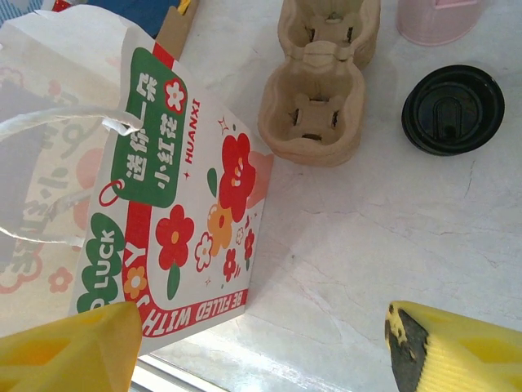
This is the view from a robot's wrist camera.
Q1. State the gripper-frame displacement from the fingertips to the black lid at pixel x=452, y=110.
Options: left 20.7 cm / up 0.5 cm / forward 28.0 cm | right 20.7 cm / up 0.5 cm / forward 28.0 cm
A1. right 20.7 cm / up 0.5 cm / forward 28.0 cm

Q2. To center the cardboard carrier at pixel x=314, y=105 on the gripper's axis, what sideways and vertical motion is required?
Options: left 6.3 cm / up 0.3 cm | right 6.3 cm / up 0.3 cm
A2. right 6.3 cm / up 0.3 cm

